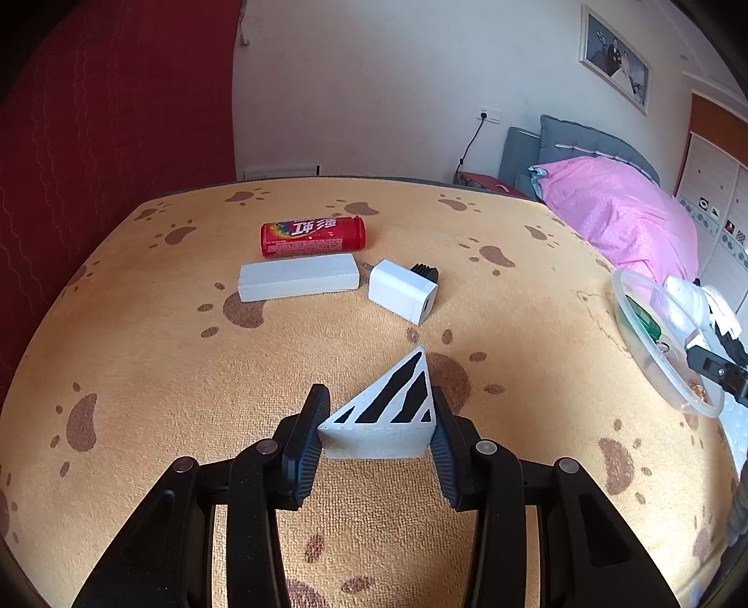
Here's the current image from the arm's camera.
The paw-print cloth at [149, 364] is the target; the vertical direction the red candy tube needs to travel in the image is down.
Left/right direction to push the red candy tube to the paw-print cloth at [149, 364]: left.
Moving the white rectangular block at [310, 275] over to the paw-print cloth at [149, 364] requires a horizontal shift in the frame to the left.
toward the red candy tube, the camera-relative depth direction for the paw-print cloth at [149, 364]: farther
